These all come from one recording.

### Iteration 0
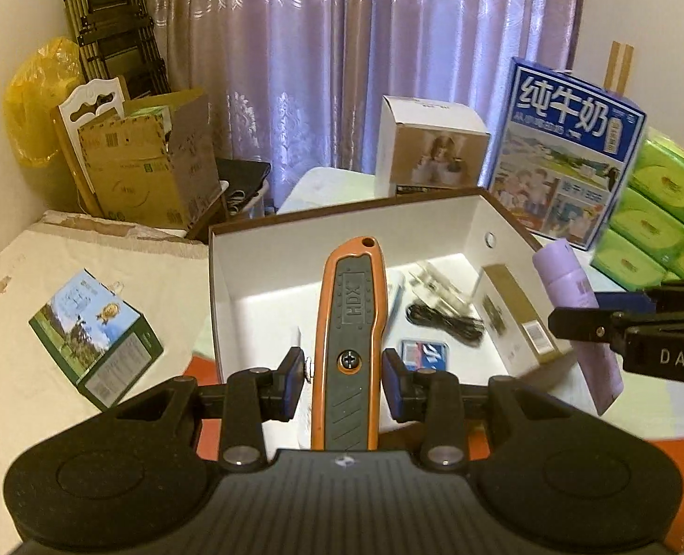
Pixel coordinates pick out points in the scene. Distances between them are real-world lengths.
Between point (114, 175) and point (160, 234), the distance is 28.0 centimeters.
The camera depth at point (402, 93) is 125.3 centimeters.
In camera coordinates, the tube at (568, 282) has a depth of 17.6 centimeters.
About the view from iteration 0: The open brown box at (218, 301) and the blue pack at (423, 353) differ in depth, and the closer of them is the open brown box.

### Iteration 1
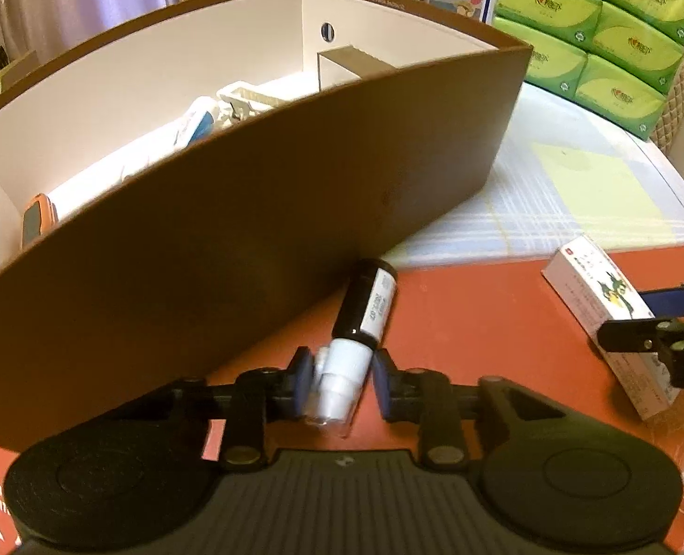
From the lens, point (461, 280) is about 19.9 centimeters away.
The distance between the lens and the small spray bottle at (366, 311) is 15.7 centimeters.
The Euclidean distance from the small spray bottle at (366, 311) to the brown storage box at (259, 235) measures 6.4 centimeters.
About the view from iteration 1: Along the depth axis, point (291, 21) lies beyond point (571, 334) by 10.1 centimeters.
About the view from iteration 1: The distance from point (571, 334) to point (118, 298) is 22.6 centimeters.
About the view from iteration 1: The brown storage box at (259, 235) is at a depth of 11.5 centimeters.
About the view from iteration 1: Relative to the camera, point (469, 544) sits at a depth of 3.8 centimeters.
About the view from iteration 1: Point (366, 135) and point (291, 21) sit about 27.1 centimeters from each other.
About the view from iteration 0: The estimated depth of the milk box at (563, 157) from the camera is 43.6 centimeters.
